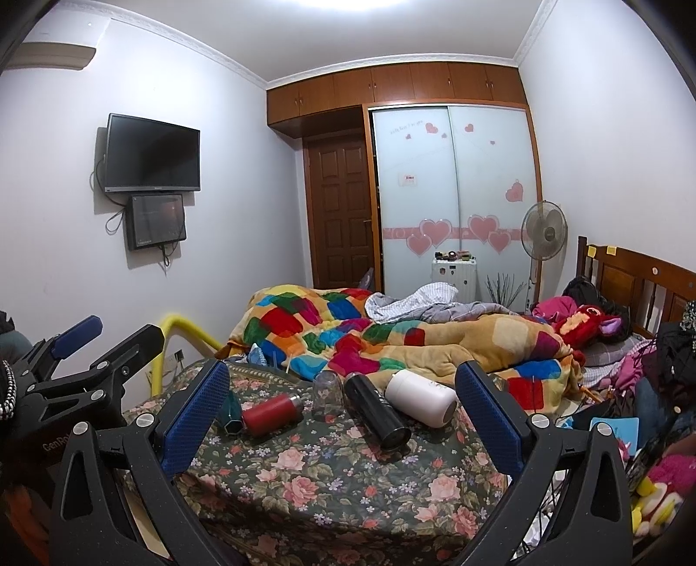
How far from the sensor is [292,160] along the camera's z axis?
292.7 centimetres

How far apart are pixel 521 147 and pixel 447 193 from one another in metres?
0.872

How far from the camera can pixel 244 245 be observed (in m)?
2.169

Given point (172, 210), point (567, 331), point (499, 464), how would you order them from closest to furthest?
point (499, 464) → point (567, 331) → point (172, 210)

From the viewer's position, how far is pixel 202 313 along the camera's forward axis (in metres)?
1.692

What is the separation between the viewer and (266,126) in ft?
7.713

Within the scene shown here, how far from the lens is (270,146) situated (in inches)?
97.15

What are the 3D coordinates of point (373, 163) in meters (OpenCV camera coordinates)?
(0.305, -1.100, 2.193)

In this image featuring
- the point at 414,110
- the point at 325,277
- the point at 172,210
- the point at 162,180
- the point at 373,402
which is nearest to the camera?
the point at 373,402

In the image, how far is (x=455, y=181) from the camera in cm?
203.6

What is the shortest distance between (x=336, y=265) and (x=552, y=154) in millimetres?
2614

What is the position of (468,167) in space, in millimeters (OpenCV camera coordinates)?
(1111, -1037, 1962)

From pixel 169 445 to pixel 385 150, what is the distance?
8.214 ft

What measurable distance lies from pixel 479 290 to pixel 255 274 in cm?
200.4

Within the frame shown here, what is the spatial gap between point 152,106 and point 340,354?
69.91 inches

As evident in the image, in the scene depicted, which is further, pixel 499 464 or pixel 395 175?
pixel 395 175

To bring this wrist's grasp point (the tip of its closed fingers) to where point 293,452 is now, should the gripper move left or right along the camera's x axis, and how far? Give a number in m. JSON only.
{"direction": "left", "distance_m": 0.087}

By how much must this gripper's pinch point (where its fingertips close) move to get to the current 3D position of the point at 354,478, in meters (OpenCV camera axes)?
(0.024, 0.283, 0.240)

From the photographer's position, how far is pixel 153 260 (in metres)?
1.289

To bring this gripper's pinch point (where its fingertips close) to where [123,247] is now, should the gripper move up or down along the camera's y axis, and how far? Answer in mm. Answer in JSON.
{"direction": "up", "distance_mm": 251}

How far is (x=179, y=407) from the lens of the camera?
0.078m

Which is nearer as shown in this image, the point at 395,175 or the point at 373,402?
the point at 373,402

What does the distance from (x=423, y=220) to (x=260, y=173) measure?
5.181ft

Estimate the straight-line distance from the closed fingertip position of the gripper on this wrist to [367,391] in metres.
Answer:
0.426

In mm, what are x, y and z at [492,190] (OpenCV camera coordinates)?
(1316, -834, 1940)

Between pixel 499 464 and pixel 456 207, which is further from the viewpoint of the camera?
pixel 456 207

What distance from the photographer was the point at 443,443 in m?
0.412
